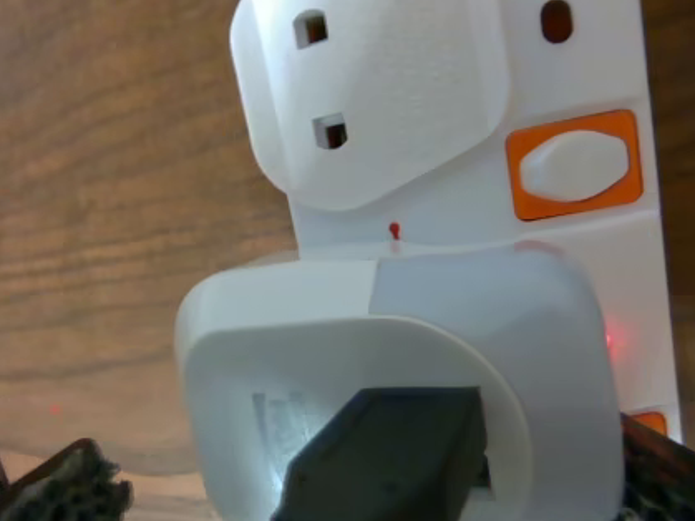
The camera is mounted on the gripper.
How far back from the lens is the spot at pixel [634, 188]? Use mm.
91 mm or so.
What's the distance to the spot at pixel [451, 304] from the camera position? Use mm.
Its depth is about 70 mm.
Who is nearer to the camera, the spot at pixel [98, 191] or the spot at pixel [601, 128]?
The spot at pixel [601, 128] is nearer.
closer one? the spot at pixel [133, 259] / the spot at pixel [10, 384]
Looks like the spot at pixel [133, 259].
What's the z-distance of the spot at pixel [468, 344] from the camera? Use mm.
I'd say 68 mm.
